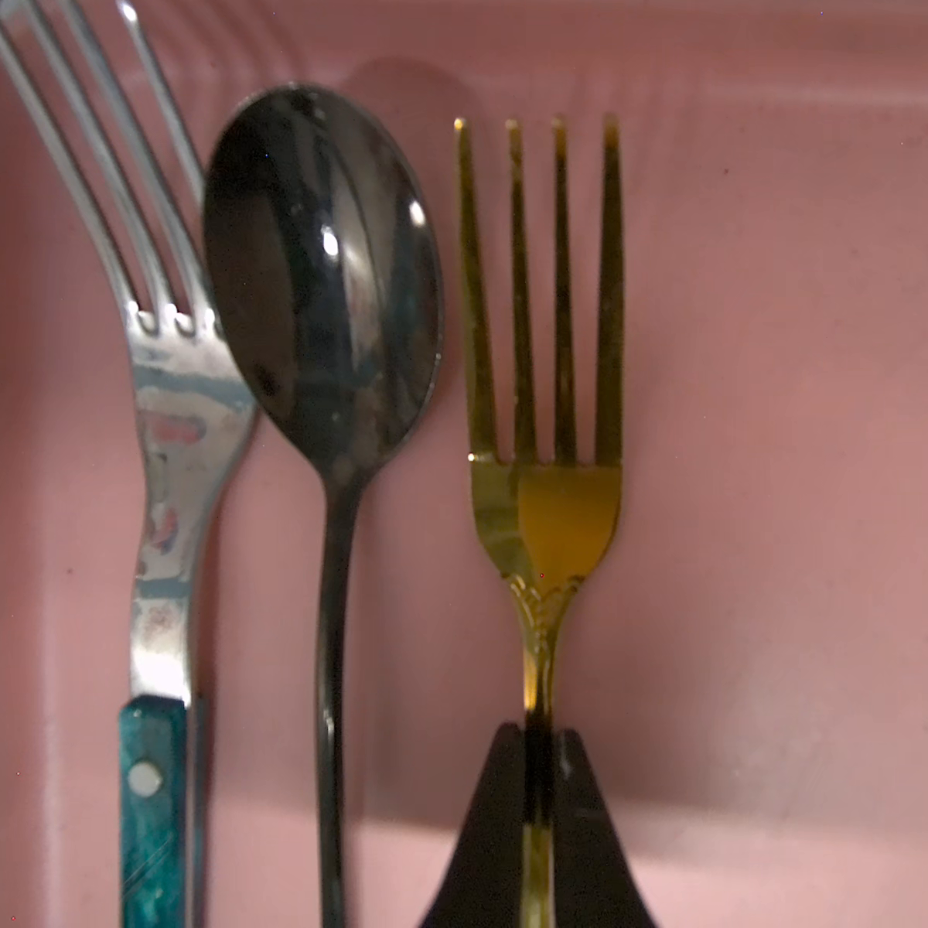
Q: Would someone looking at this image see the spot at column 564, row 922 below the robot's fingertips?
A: Yes.
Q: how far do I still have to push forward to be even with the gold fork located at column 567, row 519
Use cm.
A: About 1.0 cm.
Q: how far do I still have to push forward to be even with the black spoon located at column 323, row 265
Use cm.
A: About 2.1 cm.
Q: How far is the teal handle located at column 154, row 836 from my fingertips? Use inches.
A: About 2.9 in.
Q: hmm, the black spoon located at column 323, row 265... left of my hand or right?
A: Left.
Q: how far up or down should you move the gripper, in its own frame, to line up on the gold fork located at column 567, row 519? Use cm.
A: 4.0 cm up.
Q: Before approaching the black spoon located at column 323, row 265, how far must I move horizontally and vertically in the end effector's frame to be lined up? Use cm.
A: 3.3 cm left, 7.6 cm up.
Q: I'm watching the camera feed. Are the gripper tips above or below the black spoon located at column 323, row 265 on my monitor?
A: Below.
